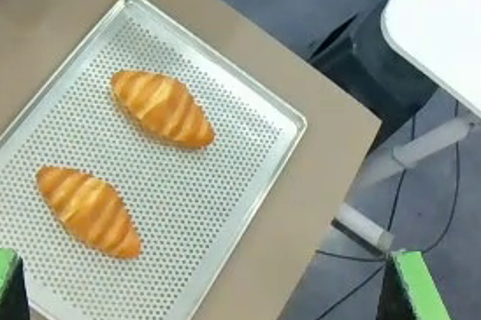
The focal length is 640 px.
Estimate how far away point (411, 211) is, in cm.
188.6
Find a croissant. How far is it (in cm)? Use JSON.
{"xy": [88, 206], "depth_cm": 69.2}
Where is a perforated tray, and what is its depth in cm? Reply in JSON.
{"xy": [193, 201], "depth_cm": 77.9}
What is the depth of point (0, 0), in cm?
80.6
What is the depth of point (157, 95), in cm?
76.6
